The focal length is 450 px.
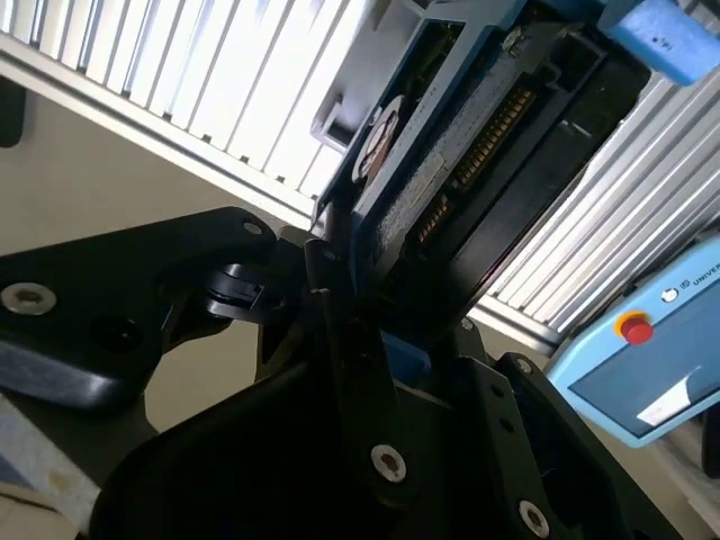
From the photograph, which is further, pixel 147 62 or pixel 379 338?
pixel 147 62

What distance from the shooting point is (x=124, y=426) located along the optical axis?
0.066 meters

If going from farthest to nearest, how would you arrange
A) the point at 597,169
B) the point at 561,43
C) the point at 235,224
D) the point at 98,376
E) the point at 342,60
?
the point at 597,169 > the point at 342,60 > the point at 235,224 > the point at 561,43 > the point at 98,376

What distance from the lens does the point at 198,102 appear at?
0.426 meters

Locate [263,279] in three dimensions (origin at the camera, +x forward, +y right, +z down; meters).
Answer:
(0.110, -0.023, 0.003)

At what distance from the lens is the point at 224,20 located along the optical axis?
388 millimetres

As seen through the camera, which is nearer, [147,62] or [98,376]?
[98,376]

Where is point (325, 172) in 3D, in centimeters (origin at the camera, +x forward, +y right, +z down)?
(45.7, -3.3, -9.7)

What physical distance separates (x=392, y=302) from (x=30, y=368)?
0.254 feet

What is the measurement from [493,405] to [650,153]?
453 mm

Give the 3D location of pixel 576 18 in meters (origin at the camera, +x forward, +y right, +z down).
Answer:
(0.098, 0.049, -0.055)

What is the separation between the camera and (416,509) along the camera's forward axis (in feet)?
0.224

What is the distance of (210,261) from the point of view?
0.098 m

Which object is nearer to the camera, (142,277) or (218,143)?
(142,277)

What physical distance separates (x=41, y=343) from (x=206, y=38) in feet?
1.340

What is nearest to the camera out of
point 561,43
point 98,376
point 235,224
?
point 98,376

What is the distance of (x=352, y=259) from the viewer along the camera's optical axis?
5.32 inches

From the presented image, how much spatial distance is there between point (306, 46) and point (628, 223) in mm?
375

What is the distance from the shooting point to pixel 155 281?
8.3cm

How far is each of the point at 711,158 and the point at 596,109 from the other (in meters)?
0.463

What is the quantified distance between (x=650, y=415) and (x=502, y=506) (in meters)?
0.638

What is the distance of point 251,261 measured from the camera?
4.29 inches

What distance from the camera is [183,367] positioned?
1337 millimetres
